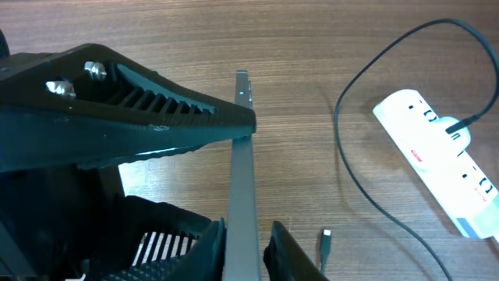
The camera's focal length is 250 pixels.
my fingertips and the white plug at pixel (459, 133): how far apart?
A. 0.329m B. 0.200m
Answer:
A. 0.329m
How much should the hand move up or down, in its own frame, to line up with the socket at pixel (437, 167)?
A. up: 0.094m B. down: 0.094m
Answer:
B. down: 0.094m
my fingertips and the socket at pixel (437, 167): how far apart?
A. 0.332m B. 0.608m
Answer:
A. 0.332m
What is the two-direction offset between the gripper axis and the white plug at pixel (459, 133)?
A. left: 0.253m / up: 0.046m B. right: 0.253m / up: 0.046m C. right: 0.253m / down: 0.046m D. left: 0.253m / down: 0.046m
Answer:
C. right: 0.253m / down: 0.046m
